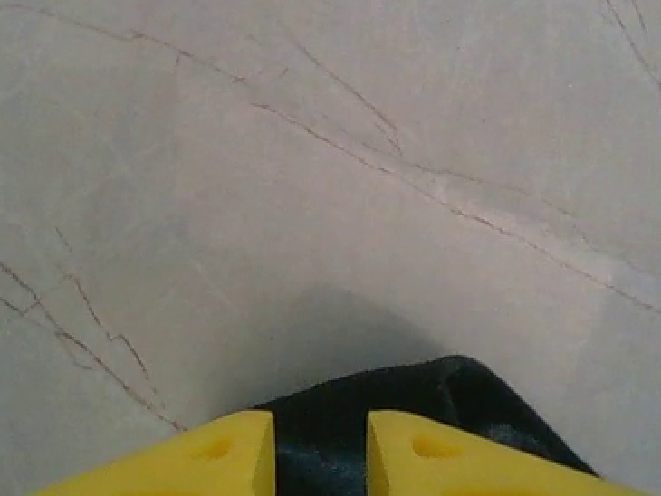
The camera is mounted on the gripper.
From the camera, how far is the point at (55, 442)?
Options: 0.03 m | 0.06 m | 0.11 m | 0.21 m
0.11 m
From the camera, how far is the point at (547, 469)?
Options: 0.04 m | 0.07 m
0.07 m
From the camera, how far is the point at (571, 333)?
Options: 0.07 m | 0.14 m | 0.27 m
0.14 m
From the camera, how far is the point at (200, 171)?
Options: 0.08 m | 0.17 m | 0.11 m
0.11 m
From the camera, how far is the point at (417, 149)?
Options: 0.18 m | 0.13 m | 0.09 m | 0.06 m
0.13 m
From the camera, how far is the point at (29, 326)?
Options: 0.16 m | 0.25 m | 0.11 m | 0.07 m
0.11 m
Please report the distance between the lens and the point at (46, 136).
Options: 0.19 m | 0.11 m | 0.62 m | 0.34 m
0.11 m
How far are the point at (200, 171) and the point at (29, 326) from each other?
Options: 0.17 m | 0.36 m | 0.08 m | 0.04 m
0.04 m
